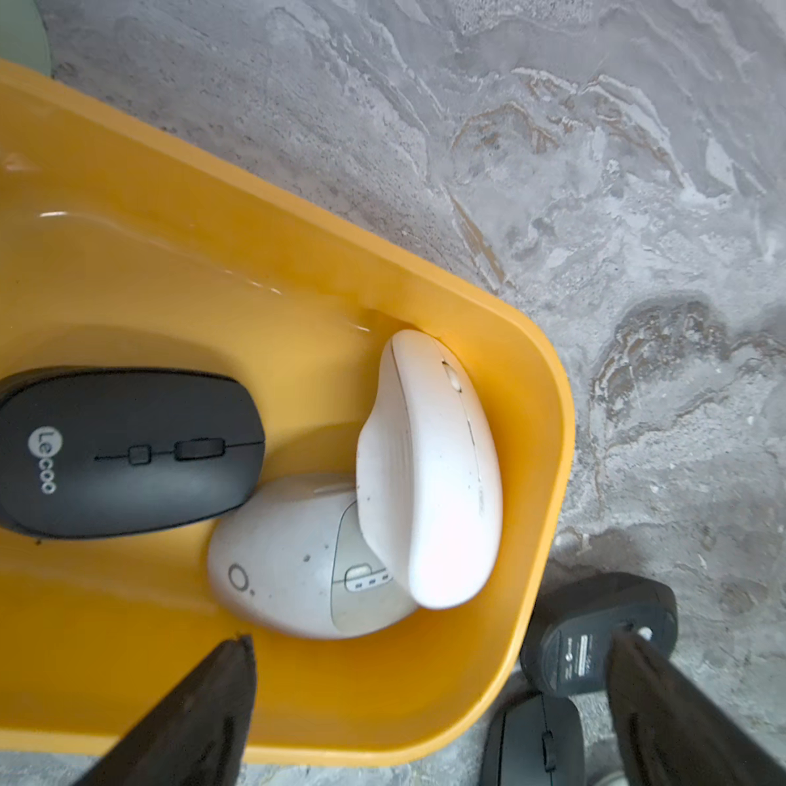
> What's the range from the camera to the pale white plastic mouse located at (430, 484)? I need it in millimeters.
I'd say 162 mm.
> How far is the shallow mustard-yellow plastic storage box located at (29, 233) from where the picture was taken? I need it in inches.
It's roughly 6.5 in from the lens.
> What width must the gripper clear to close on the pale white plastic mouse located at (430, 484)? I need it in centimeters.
I'd say 5.9 cm.
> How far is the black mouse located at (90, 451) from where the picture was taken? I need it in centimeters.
Maybe 14.9 cm.
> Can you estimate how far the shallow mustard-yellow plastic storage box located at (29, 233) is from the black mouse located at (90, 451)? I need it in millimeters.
Estimated: 84 mm.
